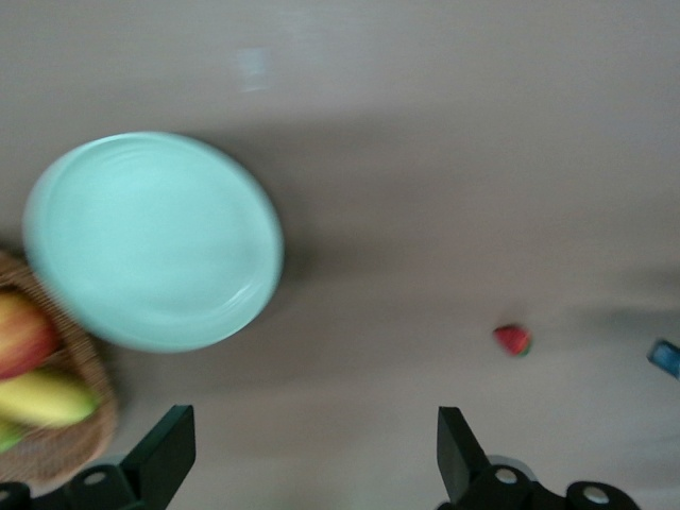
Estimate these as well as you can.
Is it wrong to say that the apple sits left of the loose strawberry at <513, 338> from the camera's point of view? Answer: no
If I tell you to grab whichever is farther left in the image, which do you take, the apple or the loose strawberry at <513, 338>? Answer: the apple
